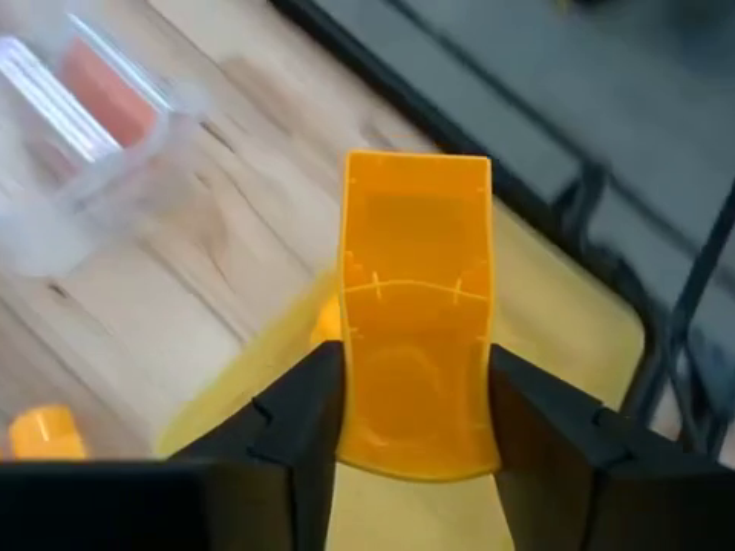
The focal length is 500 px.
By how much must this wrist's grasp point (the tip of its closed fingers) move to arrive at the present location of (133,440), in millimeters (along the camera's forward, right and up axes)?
(156, -136, -70)

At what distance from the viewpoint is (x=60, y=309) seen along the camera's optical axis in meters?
0.283

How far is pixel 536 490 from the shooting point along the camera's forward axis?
0.247 ft

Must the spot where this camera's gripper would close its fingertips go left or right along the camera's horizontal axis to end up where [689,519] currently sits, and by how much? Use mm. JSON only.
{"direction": "right", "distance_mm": 20}

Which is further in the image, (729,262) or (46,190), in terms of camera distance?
(729,262)

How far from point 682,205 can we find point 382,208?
2.245m

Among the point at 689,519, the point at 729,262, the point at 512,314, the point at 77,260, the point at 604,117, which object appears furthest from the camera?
the point at 604,117

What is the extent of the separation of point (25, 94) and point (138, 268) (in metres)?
0.111

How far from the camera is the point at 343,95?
43.3cm

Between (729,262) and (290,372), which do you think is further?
(729,262)

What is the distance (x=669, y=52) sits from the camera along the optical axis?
249.7 centimetres

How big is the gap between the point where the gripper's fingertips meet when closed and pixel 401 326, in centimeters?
1.6

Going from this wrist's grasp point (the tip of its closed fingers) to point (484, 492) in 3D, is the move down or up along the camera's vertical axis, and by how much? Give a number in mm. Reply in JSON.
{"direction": "down", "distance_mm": 116}

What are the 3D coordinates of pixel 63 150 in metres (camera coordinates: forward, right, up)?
(0.265, -0.164, 0.067)

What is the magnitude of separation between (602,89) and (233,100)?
220.2 centimetres

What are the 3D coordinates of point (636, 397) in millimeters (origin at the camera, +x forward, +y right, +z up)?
(372, 201, -91)

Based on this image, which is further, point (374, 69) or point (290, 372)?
point (374, 69)

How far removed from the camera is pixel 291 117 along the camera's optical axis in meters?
0.404

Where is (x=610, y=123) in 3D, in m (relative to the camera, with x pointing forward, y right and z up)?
(2.065, 1.007, 0.633)

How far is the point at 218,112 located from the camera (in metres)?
0.383

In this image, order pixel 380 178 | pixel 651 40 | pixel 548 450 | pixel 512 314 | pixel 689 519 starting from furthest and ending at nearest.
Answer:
pixel 651 40 > pixel 512 314 > pixel 380 178 > pixel 548 450 > pixel 689 519

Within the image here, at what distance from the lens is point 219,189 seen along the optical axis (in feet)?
1.157

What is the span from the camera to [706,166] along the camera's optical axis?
7.018ft

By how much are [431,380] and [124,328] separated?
0.819 feet

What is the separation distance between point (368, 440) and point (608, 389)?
336 millimetres

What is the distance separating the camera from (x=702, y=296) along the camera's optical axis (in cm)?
176.1

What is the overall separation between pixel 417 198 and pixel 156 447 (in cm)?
23.2
